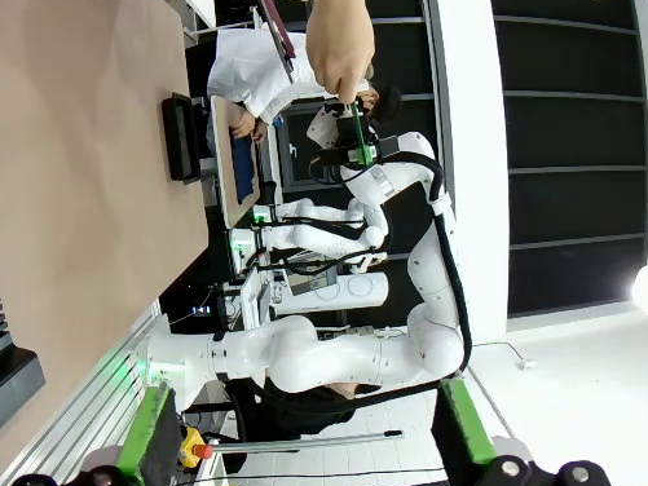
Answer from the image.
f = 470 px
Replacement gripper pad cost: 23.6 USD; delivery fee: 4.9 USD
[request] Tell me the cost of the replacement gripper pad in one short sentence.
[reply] The replacement gripper pad costs 23.6 USD.
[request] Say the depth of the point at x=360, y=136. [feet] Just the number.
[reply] 2.5
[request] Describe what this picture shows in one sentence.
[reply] A sideways view of a lab or workshop shows white robot arms beside a brown tabletop, with people working nearby and a hand reaching in near one arm's end.
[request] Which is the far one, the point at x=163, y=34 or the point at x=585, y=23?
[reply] point at x=585, y=23
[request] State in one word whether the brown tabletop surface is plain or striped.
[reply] Plain
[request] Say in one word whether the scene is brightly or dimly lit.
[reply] Brightly
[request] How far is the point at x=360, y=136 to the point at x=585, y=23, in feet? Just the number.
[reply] 17.7
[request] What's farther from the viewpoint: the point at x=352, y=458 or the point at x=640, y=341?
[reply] point at x=640, y=341
